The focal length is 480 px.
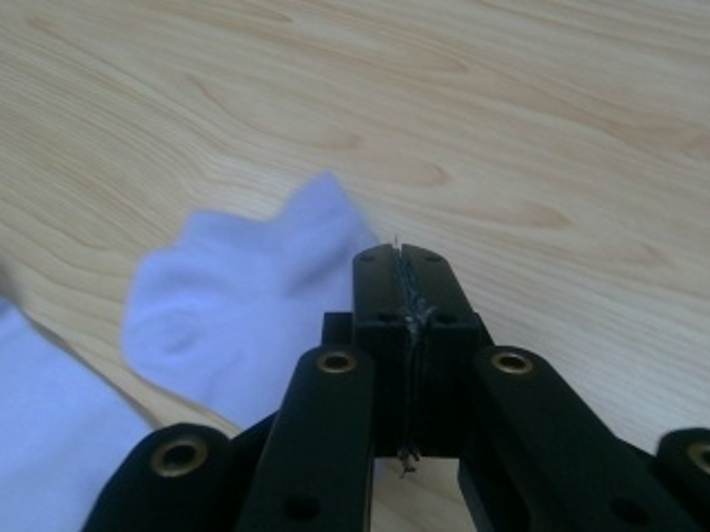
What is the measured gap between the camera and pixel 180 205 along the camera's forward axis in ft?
0.668

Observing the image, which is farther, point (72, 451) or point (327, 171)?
point (327, 171)

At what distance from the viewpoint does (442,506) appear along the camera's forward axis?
0.479ft

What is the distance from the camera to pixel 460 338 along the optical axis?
79mm

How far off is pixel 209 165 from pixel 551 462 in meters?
0.193

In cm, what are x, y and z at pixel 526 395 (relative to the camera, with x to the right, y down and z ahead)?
(2.4, 1.8, 6.7)

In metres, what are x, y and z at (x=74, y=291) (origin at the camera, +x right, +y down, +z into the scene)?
(-0.111, 0.010, 0.188)

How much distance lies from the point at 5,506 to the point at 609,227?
0.762 ft

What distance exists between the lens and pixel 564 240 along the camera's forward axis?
0.185m

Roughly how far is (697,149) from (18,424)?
11.07 inches

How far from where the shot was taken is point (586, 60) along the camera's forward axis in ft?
0.750

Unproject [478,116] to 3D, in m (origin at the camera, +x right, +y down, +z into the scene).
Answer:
(0.055, -0.067, 0.217)

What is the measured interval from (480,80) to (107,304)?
0.190 m

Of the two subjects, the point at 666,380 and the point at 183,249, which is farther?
the point at 183,249

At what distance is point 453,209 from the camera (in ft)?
0.640

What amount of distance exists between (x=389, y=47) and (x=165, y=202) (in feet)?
0.438

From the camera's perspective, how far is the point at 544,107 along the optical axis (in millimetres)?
217

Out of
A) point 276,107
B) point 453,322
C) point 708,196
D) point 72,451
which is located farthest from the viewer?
point 276,107

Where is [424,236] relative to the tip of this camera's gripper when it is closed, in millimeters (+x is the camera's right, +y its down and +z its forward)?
(20, -20, 78)

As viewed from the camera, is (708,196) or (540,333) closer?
(540,333)

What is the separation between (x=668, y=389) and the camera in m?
0.158

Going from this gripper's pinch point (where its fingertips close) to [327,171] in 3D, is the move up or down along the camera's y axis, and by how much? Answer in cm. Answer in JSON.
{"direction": "up", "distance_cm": 4.9}

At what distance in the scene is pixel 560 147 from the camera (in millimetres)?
206

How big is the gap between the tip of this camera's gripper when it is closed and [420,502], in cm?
7.4

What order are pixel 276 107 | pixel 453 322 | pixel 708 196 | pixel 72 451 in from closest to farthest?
pixel 453 322 → pixel 72 451 → pixel 708 196 → pixel 276 107

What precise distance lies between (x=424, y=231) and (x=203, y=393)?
102 millimetres

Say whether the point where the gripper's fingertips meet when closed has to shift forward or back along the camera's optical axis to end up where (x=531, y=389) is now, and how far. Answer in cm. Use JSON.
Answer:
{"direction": "back", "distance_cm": 4.4}
